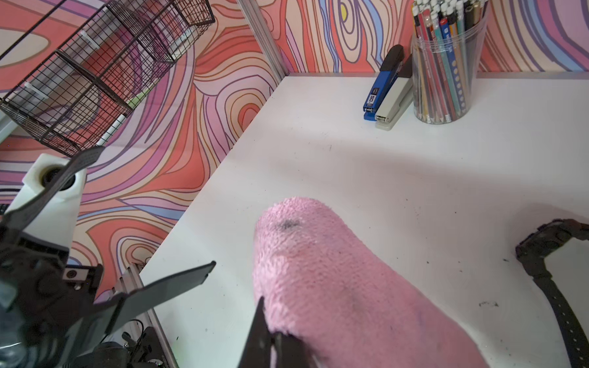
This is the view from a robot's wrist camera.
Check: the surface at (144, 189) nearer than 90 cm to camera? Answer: yes
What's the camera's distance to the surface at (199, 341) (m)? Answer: 0.402 m
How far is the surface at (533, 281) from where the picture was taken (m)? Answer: 0.265 m
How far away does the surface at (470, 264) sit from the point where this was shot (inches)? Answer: 11.9 in
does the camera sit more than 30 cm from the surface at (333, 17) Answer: yes
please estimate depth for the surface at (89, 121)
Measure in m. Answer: 0.429 m
